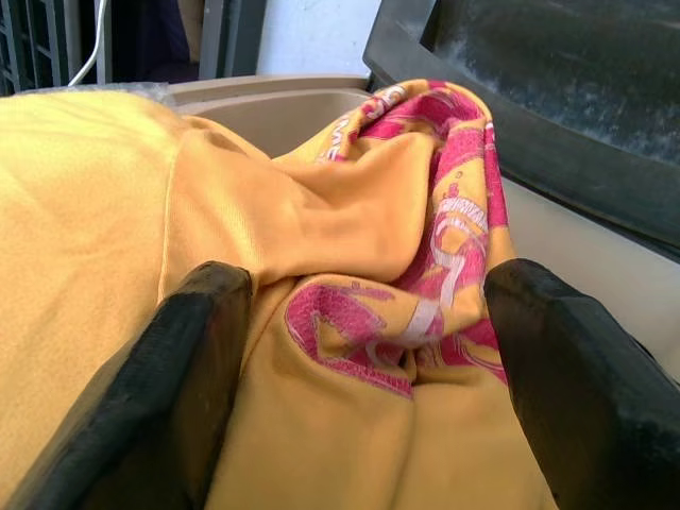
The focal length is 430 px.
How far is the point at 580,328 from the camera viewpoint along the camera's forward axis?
68mm

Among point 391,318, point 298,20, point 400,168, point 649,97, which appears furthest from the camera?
point 298,20

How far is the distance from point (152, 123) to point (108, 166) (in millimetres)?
27

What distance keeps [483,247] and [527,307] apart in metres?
0.044

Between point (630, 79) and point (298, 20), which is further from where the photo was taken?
point (298, 20)

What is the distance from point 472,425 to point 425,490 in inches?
0.81

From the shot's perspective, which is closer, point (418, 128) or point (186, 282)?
point (186, 282)

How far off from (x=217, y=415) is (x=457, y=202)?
95 millimetres

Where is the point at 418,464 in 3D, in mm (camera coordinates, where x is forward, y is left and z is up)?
(98, -18, -50)

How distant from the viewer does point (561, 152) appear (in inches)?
12.86

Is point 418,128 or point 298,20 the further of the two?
point 298,20

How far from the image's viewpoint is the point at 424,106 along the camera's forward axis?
164 millimetres

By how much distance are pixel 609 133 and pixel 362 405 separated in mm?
317

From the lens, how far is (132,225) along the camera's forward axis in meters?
0.105

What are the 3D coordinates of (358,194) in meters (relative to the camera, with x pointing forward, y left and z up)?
(0.147, -0.006, 0.018)

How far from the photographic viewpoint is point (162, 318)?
0.069 metres

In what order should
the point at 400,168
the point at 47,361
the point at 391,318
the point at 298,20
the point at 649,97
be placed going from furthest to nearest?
1. the point at 298,20
2. the point at 649,97
3. the point at 400,168
4. the point at 391,318
5. the point at 47,361

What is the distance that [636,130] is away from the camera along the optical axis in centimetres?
30.7

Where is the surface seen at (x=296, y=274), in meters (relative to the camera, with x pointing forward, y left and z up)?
(0.111, 0.011, -0.007)

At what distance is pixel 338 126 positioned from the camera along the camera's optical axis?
16.8 cm

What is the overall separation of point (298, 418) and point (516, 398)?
0.045m

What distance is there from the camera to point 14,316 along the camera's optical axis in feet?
0.275

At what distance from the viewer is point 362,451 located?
0.091 metres
